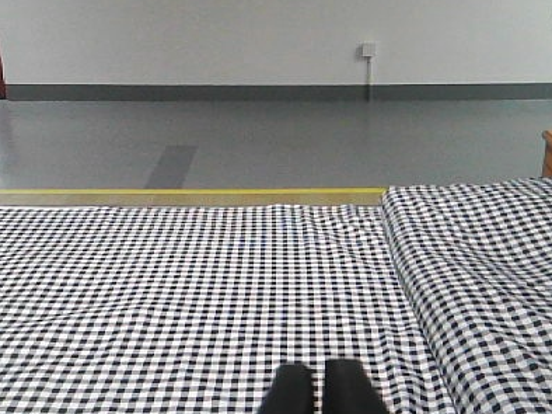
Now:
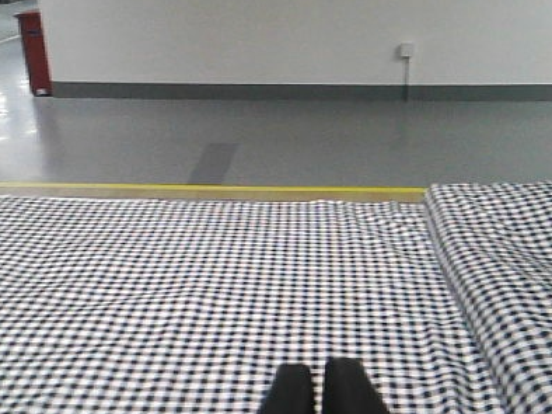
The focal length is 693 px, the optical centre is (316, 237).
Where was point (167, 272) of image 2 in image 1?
[116, 284]
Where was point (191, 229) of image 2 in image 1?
[142, 237]
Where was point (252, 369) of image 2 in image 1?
[202, 384]
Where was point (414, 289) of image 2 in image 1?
[370, 295]
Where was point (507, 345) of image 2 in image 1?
[462, 352]
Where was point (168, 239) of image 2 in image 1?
[118, 248]
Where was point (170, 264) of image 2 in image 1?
[119, 275]
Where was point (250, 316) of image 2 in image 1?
[201, 328]
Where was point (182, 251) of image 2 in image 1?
[133, 261]
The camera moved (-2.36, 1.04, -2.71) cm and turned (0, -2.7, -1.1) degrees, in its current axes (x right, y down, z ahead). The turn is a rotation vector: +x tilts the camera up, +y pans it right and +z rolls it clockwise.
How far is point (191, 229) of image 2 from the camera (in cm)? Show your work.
In image 1: (142, 237)
Lens distortion: small
Without the rotation = (142, 237) rotated by (0, 2.7, 1.1) degrees = (176, 234)
Disparity in x = 176 - 191 = -15 px
Pixels from centre = 176 - 316 = -140 px
Depth = (focal length * move right - pixels from centre * move ahead) / disparity = (693 * (-2.36) - (-140) * (-2.71)) / (-15) = (-1635.48 - 379.4) / (-15) = -2014.88 / (-15) = 134.3 cm
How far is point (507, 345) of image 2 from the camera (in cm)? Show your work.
In image 1: (462, 352)
Lens distortion: small
Without the rotation = (462, 352) rotated by (0, 2.7, 1.1) degrees = (494, 356)
Disparity in x = 494 - 507 = -13 px
Pixels from centre = 494 - 316 = 178 px
Depth = (focal length * move right - pixels from centre * move ahead) / disparity = (693 * (-2.36) - 178 * (-2.71)) / (-13) = (-1635.48 - (-482.38)) / (-13) = -1153.1 / (-13) = 88.7 cm
